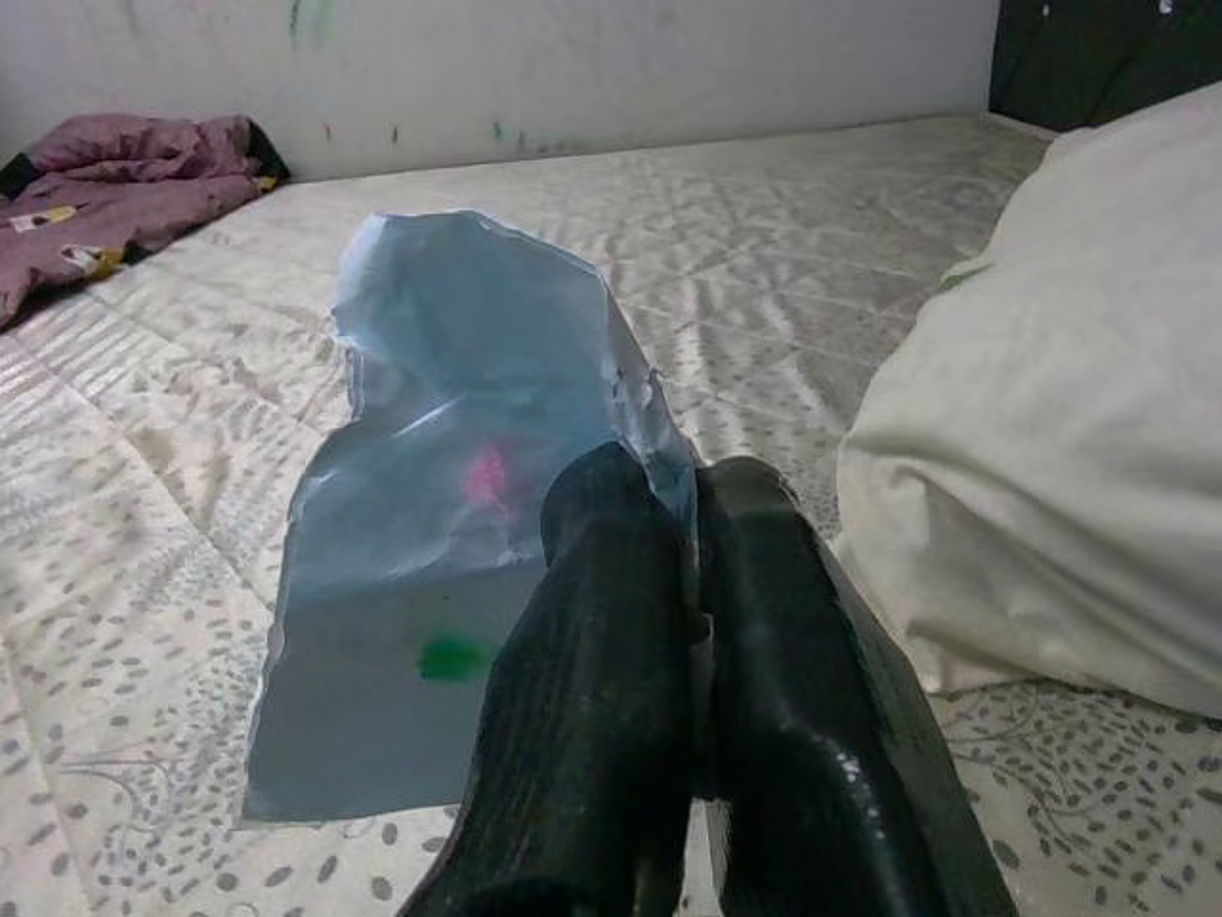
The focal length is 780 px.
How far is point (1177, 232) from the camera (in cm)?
28.4
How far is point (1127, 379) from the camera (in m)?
0.247
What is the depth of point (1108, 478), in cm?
24.3
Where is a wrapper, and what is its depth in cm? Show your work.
Location: (457, 572)
Endpoints: (426, 807), (546, 245)
Apparent size = sqrt((546 - 426)^2 + (807 - 245)^2) = 575 px
True size ≈ 8.8 cm
Depth = focal length * true size / apparent size = 780 * 8.8 / 575 = 11.9 cm
